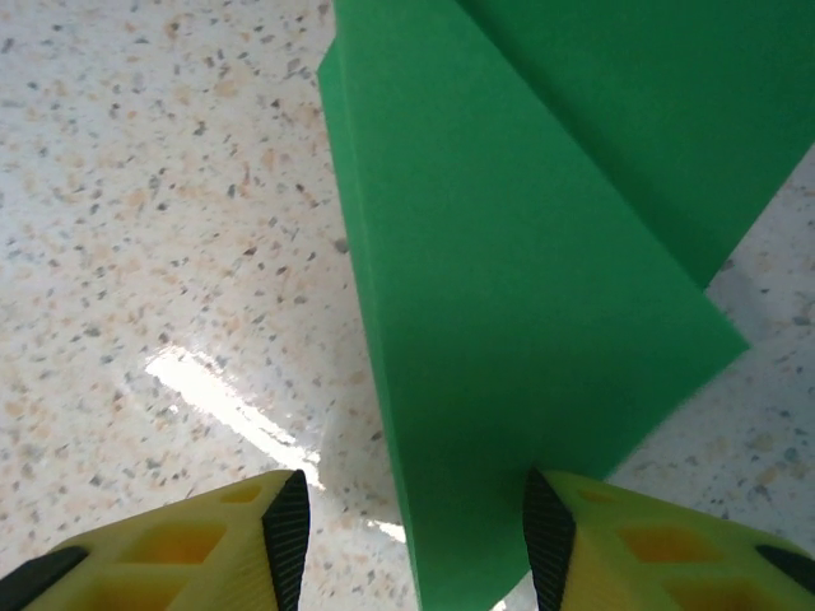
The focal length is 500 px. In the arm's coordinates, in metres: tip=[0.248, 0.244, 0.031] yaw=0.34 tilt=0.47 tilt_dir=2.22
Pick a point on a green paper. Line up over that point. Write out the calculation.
Green paper: pixel (539, 331)
Where the gripper would land: (427, 467)
Offset right in the picture: about 0.024 m
Offset up in the picture: about 0.030 m
Picture right, in the arm's axes = (cos(yaw), sin(yaw)) = (cos(0.34), sin(0.34)) = (0.943, 0.333)
Picture up, in the arm's axes = (-sin(yaw), cos(yaw)) = (-0.333, 0.943)
Move = offset right * picture right + offset up * picture up = 0.024 * (0.943, 0.333) + 0.030 * (-0.333, 0.943) = (0.013, 0.036) m
Target = tip + move = (0.248, 0.244) + (0.013, 0.036) = (0.261, 0.280) m
Length of the move = sqrt(0.013^2 + 0.036^2) = 0.038 m
Already lined up (within 0.02 m)? 0.038 >= 0.02, so no
